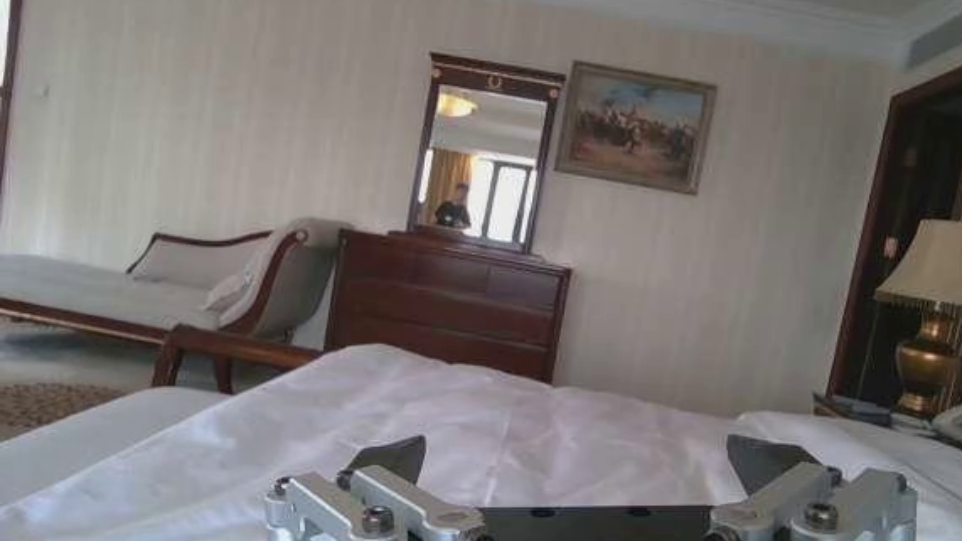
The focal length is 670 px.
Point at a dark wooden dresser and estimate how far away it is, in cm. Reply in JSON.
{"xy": [447, 300], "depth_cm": 323.4}
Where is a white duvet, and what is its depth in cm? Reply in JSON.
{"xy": [162, 519], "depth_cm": 70.2}
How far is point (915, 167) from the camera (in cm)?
338.2
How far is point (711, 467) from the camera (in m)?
1.260
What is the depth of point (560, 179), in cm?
362.6
